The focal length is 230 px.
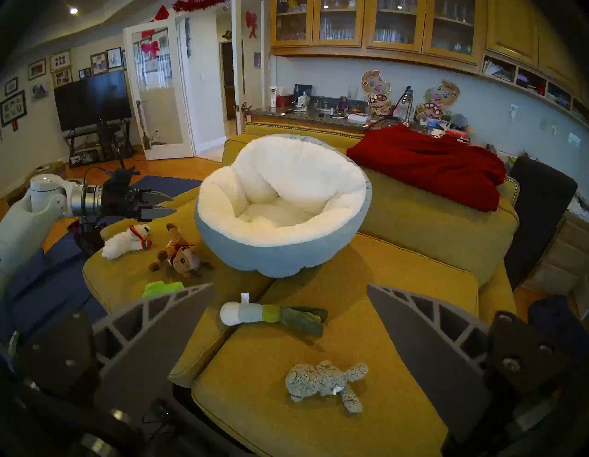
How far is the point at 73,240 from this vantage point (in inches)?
65.47

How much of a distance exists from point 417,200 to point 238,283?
2.123 feet

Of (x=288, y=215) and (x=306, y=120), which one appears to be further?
(x=306, y=120)

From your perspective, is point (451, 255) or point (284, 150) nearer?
point (284, 150)

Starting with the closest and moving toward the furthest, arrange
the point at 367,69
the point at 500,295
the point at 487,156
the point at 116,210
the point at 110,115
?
the point at 116,210 < the point at 500,295 < the point at 487,156 < the point at 367,69 < the point at 110,115

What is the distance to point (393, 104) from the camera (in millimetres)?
1862

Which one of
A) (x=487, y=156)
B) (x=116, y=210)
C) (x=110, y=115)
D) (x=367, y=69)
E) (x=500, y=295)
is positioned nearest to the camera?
(x=116, y=210)

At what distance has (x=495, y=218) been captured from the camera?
63.2 cm

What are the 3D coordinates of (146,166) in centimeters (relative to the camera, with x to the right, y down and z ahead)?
(-220.2, -91.3, 320.5)

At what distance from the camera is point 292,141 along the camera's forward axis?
0.641 m

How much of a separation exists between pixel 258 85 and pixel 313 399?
8.727ft

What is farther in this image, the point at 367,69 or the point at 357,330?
the point at 367,69

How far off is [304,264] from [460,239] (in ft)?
1.812

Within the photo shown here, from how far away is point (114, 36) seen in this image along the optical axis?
9.478 feet

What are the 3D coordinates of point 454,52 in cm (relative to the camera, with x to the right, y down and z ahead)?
(113.4, -120.0, 122.4)

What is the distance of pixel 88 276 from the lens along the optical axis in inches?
25.22

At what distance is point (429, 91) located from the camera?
1662 millimetres

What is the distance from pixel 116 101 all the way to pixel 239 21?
9.964 ft

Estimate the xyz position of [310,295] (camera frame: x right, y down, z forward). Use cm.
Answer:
(5.1, 18.0, 57.9)

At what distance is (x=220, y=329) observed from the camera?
53.0 centimetres

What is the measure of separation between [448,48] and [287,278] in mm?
1897

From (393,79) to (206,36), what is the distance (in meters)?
2.934

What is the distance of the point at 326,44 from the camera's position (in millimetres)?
1625
